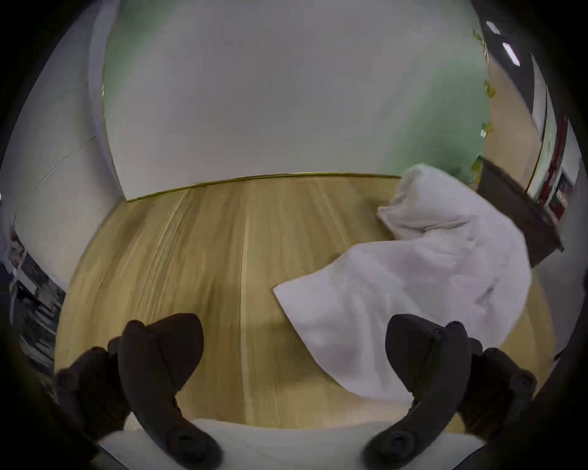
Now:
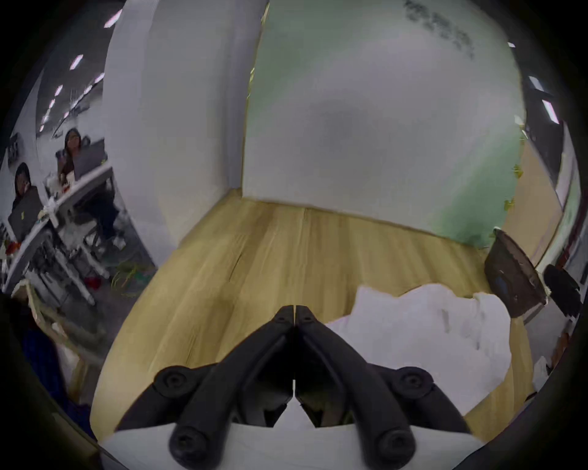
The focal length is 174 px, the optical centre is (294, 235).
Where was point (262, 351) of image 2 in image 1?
on the gripper
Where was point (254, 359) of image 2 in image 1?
on the gripper
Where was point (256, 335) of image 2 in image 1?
on the gripper
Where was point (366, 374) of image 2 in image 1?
on the gripper
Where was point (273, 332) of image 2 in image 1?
on the gripper
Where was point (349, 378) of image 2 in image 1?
on the gripper
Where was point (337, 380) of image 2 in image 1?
on the gripper
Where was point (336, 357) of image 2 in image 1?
on the gripper
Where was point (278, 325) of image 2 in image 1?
on the gripper
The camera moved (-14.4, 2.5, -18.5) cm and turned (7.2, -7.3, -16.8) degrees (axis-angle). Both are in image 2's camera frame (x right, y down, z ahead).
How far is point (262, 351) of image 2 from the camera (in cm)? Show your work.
Match in image 1: it moves with the camera, so can't triangulate
Estimated depth ~ 6.3 cm
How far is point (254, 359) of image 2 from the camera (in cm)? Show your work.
Match in image 1: it moves with the camera, so can't triangulate
Estimated depth ~ 5.7 cm
